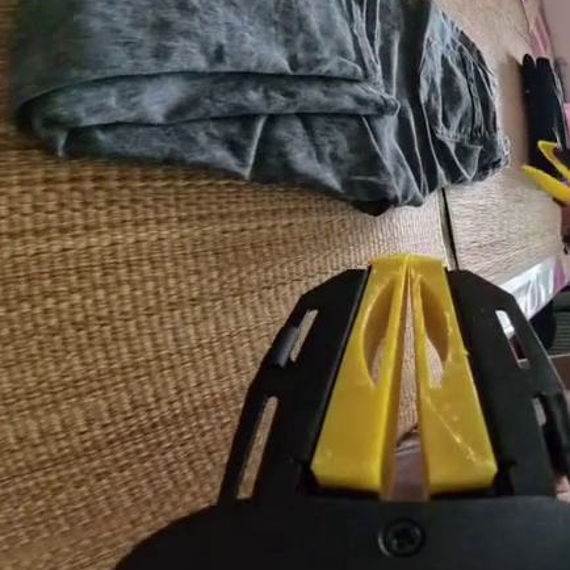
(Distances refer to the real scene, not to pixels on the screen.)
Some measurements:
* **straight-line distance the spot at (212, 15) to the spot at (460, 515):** 29.1 centimeters.
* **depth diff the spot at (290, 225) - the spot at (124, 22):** 9.6 centimeters.
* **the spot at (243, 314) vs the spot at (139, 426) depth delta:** 4.7 centimeters.
